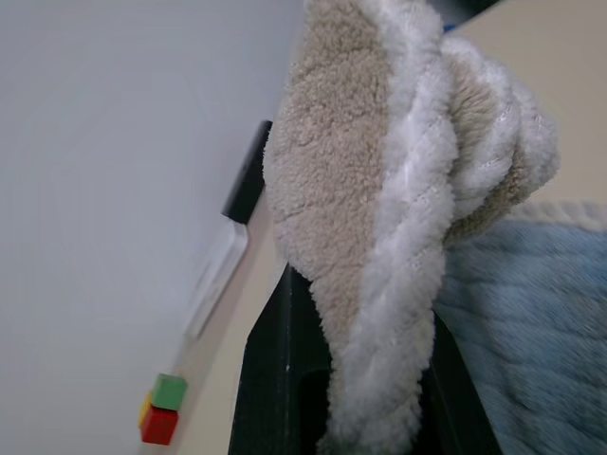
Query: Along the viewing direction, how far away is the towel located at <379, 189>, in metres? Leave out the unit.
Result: 0.061
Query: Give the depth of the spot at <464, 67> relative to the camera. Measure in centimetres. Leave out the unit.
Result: 6.8
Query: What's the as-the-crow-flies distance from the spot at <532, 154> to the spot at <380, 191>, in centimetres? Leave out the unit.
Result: 3.6
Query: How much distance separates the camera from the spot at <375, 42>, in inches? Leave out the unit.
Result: 2.5
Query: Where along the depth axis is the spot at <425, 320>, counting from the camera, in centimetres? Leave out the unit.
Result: 5.9
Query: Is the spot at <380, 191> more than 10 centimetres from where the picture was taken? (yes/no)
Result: no
